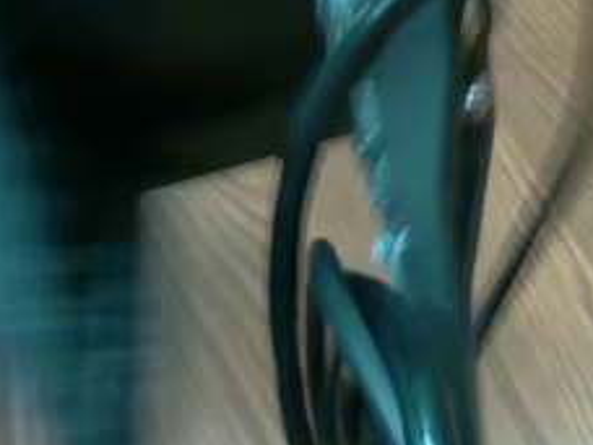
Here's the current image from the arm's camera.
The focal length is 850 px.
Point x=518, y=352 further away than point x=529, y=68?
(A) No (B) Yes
A

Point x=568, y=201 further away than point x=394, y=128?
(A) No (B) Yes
B

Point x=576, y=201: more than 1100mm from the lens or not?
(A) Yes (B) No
B

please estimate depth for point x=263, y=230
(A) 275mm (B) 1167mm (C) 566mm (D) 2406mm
C

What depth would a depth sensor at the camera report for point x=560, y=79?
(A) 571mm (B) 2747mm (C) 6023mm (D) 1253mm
A

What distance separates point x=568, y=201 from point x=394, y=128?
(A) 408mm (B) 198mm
A

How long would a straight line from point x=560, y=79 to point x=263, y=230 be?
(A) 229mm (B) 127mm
A

